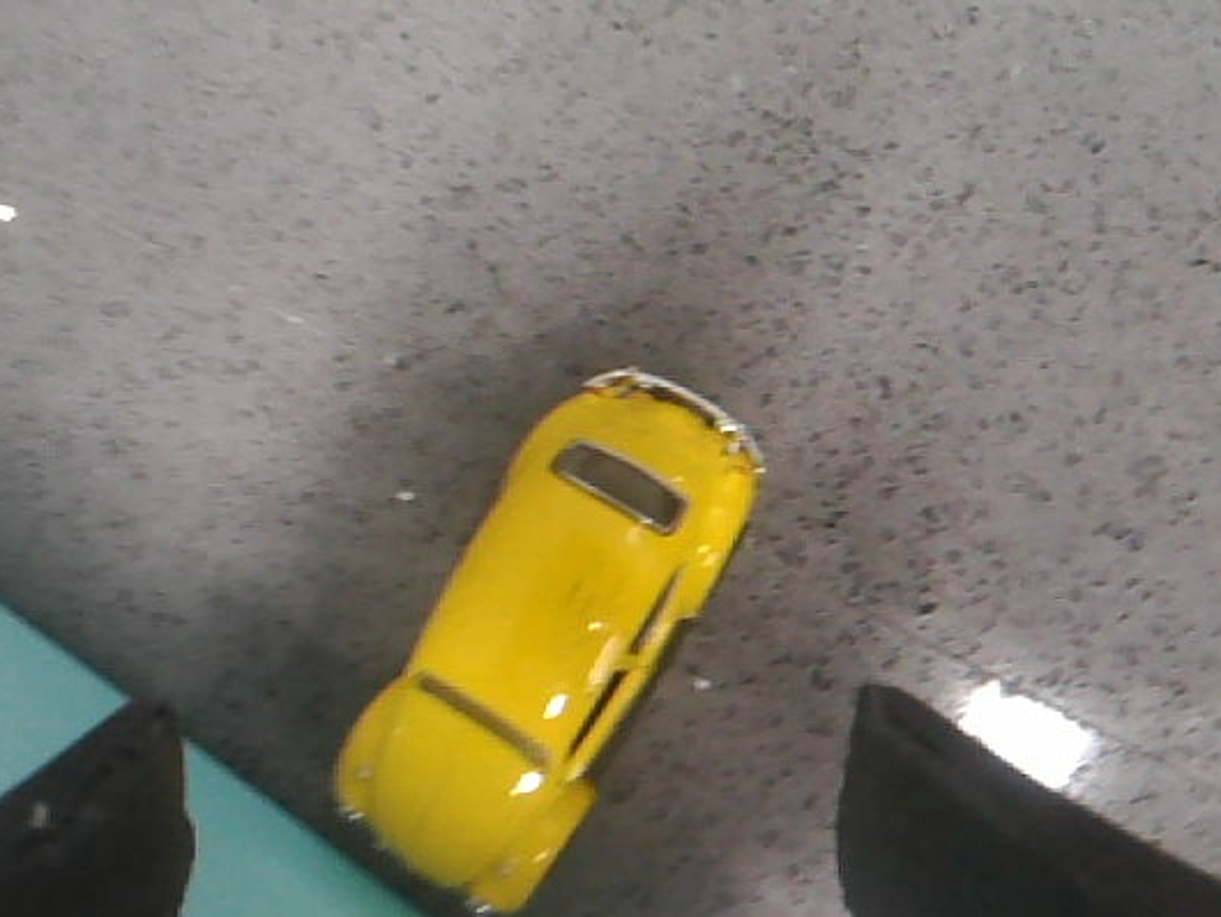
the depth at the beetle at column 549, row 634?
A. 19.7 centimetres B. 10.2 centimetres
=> A
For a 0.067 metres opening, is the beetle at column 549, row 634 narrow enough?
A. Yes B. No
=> A
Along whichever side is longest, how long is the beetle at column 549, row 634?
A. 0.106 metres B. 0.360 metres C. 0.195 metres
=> A
